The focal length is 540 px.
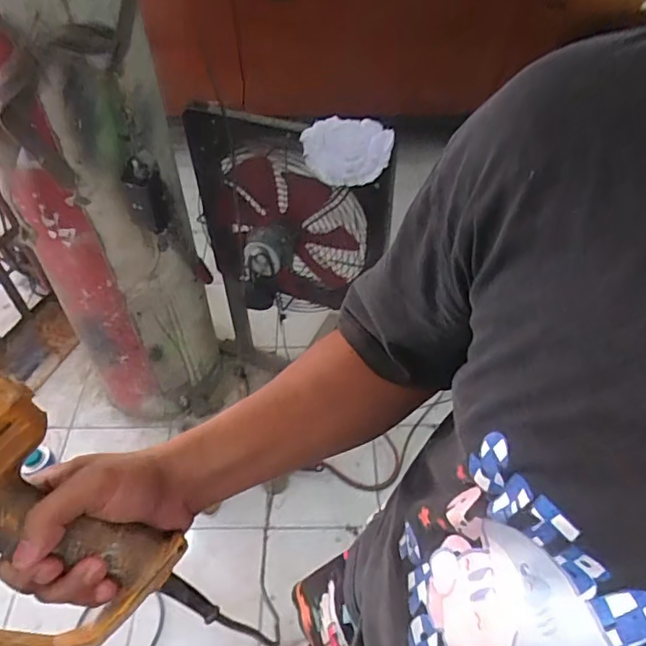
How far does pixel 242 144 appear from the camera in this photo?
1.153 metres

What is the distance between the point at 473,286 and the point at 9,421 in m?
0.274

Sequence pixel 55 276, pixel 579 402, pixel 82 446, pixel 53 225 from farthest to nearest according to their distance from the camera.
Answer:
pixel 82 446 → pixel 55 276 → pixel 53 225 → pixel 579 402

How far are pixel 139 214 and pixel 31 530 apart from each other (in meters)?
0.884

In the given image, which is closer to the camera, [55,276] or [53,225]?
[53,225]

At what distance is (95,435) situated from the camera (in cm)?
170.1

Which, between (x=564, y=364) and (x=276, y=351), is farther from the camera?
(x=276, y=351)

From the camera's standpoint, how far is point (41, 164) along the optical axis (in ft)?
3.193

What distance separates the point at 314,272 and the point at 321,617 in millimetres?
877

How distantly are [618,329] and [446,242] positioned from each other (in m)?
0.114

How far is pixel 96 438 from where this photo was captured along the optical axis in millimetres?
1700

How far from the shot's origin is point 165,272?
1298 millimetres

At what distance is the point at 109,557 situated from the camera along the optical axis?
1.099 ft

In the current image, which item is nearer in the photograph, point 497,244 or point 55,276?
point 497,244

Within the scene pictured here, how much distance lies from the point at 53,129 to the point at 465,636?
98.1 centimetres

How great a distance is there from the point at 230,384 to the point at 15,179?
3.275 feet

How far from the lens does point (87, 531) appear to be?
333 millimetres

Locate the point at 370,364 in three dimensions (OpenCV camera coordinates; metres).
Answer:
(0.038, 0.034, 0.435)

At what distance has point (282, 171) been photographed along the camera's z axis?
120.1 cm

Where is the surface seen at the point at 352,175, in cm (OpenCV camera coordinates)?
(6.0, -29.6, 107.7)

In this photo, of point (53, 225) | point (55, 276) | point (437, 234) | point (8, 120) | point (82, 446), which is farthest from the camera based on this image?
point (82, 446)

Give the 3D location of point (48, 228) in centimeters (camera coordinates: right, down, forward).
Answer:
(-57.6, -19.8, 112.7)

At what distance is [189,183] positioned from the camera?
248.3 cm
